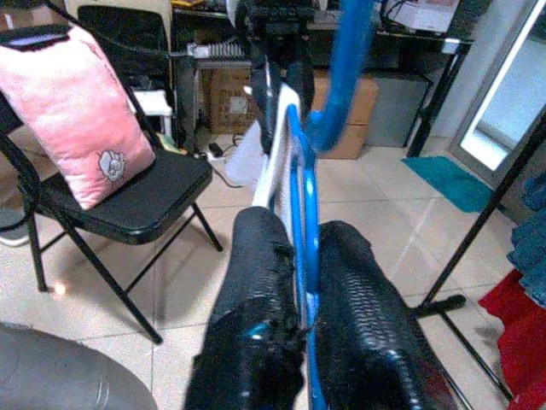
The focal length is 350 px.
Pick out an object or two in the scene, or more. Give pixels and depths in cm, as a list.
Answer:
- chair (129, 206): 85.7 cm
- pink cushion (72, 106): 74.7 cm

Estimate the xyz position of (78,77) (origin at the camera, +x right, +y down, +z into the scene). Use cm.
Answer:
(-42.3, -27.6, 74.8)

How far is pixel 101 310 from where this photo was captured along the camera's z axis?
1052 mm

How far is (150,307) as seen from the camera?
3.483 ft

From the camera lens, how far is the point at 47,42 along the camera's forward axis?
0.72 m

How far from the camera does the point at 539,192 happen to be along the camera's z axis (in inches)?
32.35

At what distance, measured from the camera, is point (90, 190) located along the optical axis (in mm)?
822

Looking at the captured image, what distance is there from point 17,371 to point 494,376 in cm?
118.6

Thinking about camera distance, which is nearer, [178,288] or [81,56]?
[81,56]

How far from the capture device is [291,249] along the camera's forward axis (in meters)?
0.08

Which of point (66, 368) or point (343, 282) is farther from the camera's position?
point (66, 368)

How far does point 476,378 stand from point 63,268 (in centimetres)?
135.2

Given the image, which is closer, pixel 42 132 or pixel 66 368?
pixel 66 368

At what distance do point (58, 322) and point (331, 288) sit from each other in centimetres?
118.2

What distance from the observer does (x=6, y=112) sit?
29.06 inches

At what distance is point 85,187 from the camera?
0.81m

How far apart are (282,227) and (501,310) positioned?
112.2 centimetres

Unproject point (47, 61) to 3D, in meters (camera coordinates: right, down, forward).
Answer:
(-0.467, -0.294, 0.709)
